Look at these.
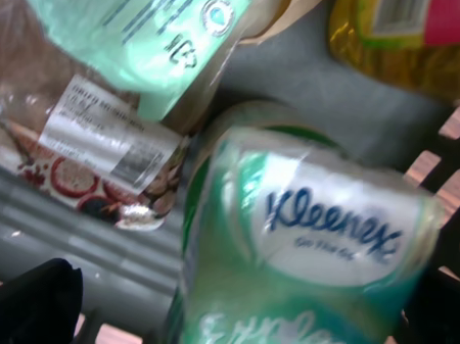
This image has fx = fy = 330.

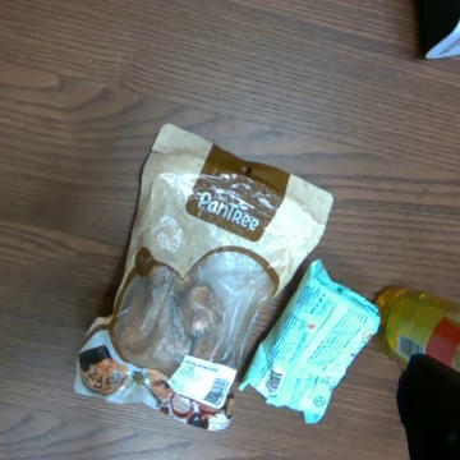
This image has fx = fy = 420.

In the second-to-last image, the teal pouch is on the left.
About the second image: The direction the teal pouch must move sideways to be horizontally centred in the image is left.
